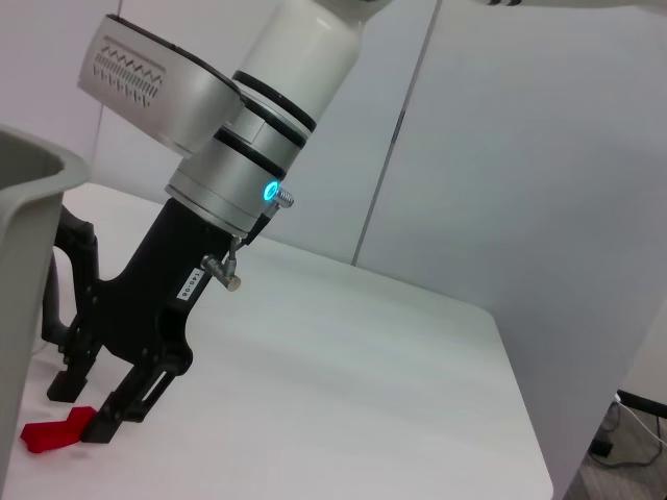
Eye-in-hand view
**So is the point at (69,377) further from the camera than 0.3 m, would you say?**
yes

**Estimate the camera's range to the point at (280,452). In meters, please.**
0.439 m or so.

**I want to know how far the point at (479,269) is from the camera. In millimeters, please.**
About 847 mm from the camera.

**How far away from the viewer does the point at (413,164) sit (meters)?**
Roughly 0.818 m.

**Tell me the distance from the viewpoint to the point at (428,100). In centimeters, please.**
About 79.3 cm from the camera.

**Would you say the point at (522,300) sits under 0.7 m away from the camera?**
no

